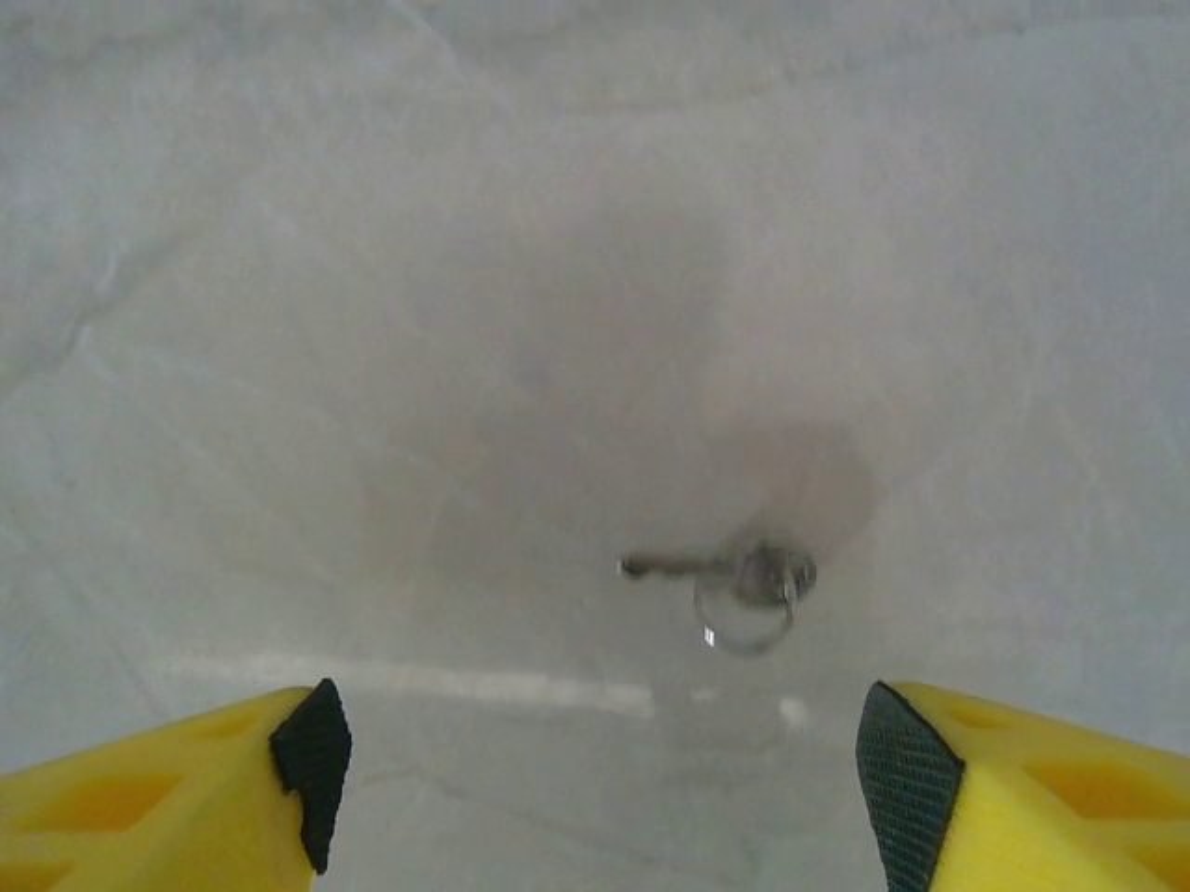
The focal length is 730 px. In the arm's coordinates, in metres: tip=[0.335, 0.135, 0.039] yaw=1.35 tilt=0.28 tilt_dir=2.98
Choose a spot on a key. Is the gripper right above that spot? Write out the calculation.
Key: pixel (729, 575)
Where the gripper would land: (600, 630)
Offset right in the picture ≈ 0.020 m
Offset up in the picture ≈ 0.010 m
Picture right, in the arm's axes = (cos(yaw), sin(yaw)) = (cos(1.35), sin(1.35)) = (0.219, 0.976)
Picture up, in the arm's axes = (-sin(yaw), cos(yaw)) = (-0.976, 0.219)
Move = offset right · picture right + offset up · picture up = 0.020 · (0.219, 0.976) + 0.010 · (-0.976, 0.219) = (-0.005, 0.022) m
New position = tip + move = (0.335, 0.135) + (-0.005, 0.022) = (0.330, 0.157) m
Length of the move = √((-0.005)² + 0.022²) = 0.023 m
Lined up (within 0.02 m)? 0.023 ≥ 0.02, so no
